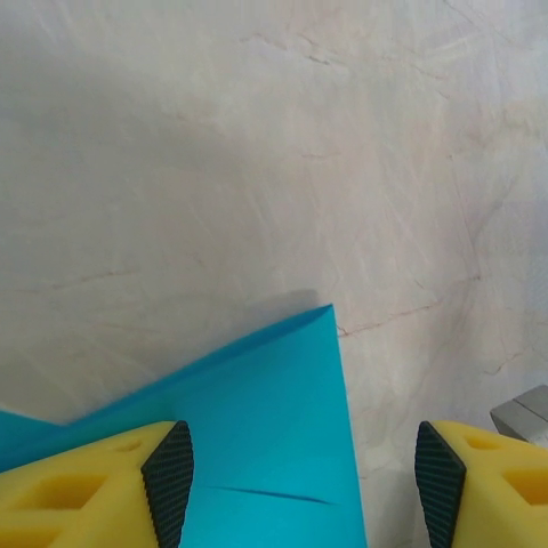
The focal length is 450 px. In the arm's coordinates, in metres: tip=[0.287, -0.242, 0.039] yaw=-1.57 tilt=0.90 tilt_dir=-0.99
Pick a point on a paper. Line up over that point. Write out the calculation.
Paper: at (263, 404)
Where the gripper would land: (232, 420)
Error right in the image ≈ 0.009 m
Error up in the image ≈ 0.002 m
Image right, in the arm's axes = (cos(yaw), sin(yaw)) = (cos(-1.57), sin(-1.57)) = (0.001, -1.000)
Image up, in the arm's axes = (-sin(yaw), cos(yaw)) = (1.000, 0.001)
Move = error right · image right + error up · image up = 0.009 · (0.001, -1.000) + 0.002 · (1.000, 0.001) = (0.002, -0.009) m
Target = tip + move = (0.287, -0.242) + (0.002, -0.009) = (0.289, -0.251) m
Distance to move = √(0.002² + (-0.009)²) = 0.009 m
Already lined up (within 0.02 m)? 0.009 < 0.02, so yes
